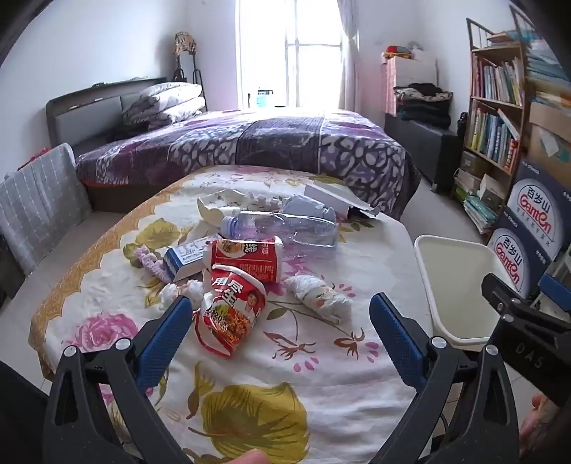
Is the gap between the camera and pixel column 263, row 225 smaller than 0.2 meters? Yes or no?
no
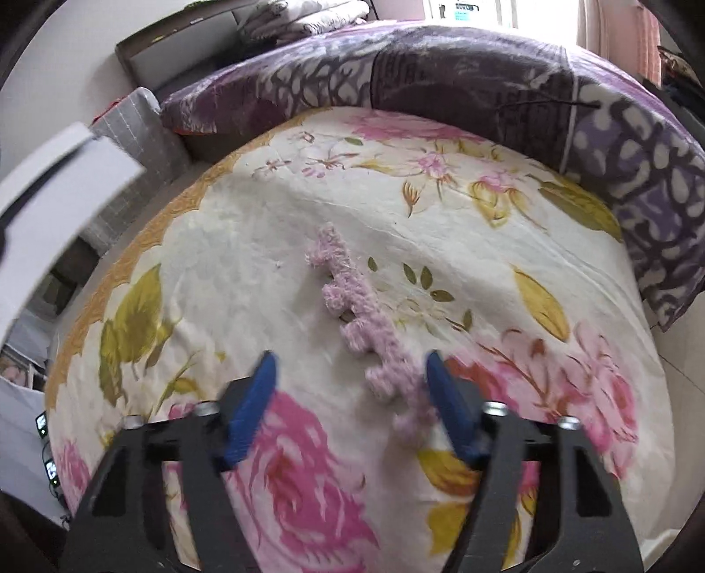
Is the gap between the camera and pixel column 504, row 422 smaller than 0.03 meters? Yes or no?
no
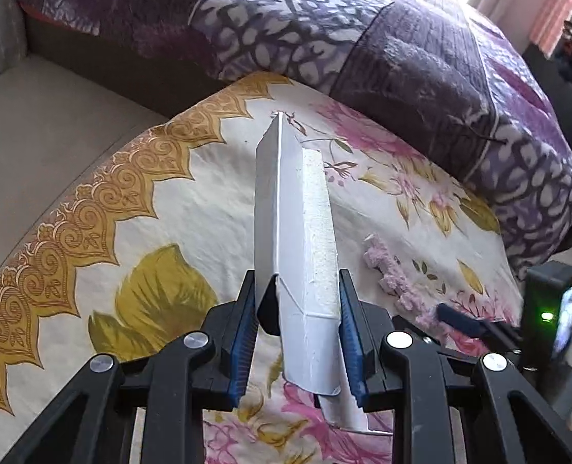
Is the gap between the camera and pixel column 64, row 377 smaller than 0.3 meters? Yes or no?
yes
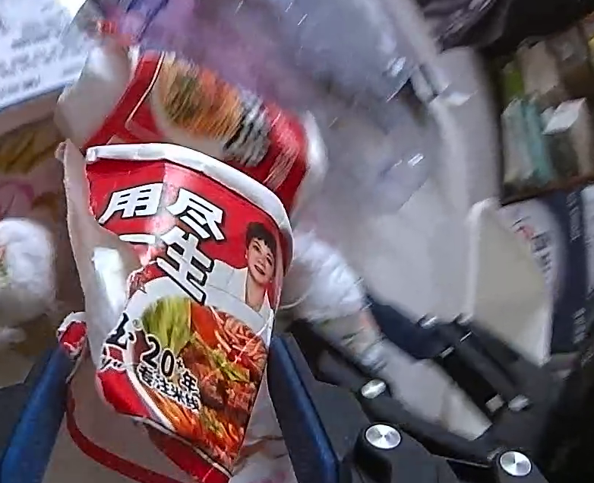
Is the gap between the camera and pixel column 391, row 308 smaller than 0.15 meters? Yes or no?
no
